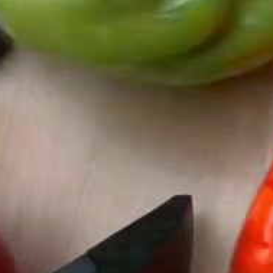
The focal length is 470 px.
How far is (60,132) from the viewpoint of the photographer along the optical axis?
0.134 m

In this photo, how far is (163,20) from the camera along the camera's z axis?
3.47 inches

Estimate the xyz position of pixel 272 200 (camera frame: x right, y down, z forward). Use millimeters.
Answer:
(26, 12, 87)

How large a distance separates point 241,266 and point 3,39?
9.8 cm

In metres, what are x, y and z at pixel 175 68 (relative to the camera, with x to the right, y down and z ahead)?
(0.008, -0.014, 0.097)

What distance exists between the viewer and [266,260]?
0.085 meters

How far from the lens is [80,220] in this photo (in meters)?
0.123

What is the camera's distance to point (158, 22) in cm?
8.8

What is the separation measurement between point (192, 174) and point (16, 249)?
4.8 cm

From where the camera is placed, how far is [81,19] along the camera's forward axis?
8.7cm

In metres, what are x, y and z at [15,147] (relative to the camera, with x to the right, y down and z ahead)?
(-0.031, 0.003, 0.137)

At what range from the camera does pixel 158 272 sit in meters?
0.079

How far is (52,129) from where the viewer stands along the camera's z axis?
0.135 m

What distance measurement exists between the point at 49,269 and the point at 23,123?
4.1cm

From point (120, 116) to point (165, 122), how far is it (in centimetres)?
1.3

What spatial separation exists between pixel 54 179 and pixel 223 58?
0.058m

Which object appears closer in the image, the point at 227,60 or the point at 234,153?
the point at 227,60

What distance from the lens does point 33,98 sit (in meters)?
0.141

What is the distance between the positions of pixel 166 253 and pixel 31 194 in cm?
5.8
